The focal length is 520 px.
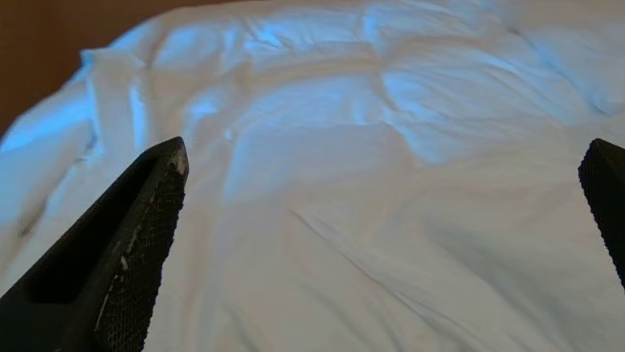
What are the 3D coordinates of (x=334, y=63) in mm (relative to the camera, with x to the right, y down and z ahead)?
(56, -274, 1270)

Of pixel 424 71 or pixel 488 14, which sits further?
pixel 488 14

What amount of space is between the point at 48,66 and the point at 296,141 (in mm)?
2090

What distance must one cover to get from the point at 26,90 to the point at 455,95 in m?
2.036

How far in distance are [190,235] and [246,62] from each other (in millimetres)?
734

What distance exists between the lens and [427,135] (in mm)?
911

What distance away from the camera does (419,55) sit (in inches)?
50.01

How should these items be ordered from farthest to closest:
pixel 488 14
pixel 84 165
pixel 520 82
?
pixel 488 14 > pixel 520 82 > pixel 84 165

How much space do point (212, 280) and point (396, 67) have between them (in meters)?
0.777

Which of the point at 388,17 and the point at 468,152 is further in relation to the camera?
the point at 388,17

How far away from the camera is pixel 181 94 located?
1.101 meters

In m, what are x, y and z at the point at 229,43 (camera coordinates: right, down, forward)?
(-0.227, -0.366, 1.451)

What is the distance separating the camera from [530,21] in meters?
1.409

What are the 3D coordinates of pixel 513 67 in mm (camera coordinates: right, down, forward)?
(457, -246, 1156)

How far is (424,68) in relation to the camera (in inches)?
46.80

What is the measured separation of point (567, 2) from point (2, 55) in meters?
2.157

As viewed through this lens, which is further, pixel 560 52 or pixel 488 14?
pixel 488 14

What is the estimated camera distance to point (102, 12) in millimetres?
2566

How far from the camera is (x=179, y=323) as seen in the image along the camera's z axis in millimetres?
565

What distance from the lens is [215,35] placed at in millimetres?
1513

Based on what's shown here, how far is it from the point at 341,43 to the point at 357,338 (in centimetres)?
103.0

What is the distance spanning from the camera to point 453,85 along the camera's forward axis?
109.6cm

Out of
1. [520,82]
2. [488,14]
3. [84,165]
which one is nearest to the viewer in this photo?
[84,165]
